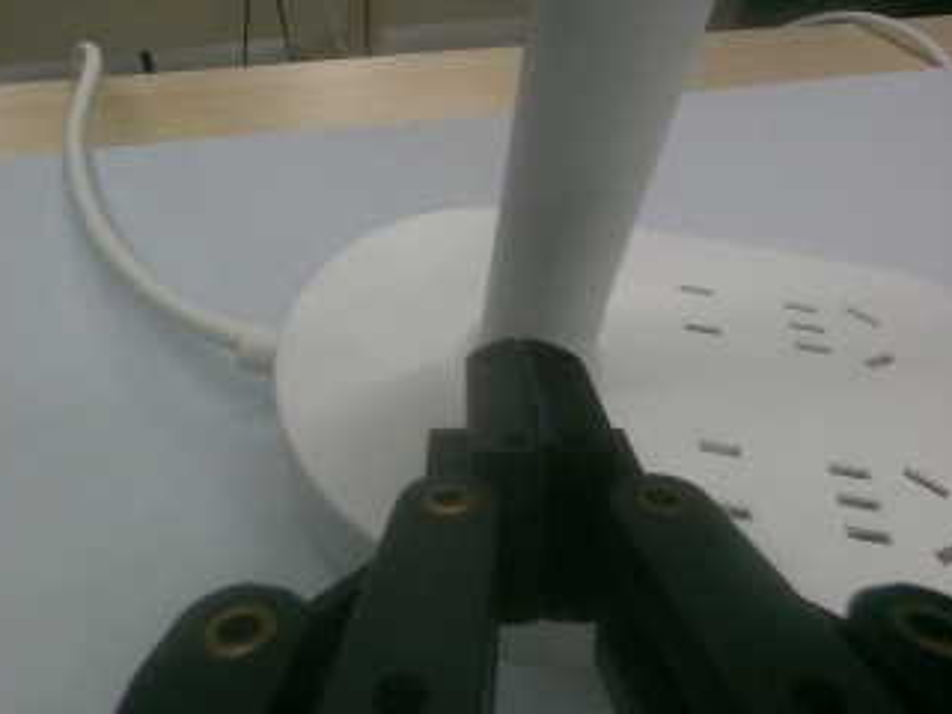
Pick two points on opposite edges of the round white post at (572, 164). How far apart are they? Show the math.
Physical size: about 2.0 cm
Endpoints: (510, 155), (649, 177)
Size in pixels = sqrt((649 - 510)^2 + (177 - 155)^2) = 141 px
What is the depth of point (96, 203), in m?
0.187
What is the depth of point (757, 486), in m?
0.115
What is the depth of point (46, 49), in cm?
109.3
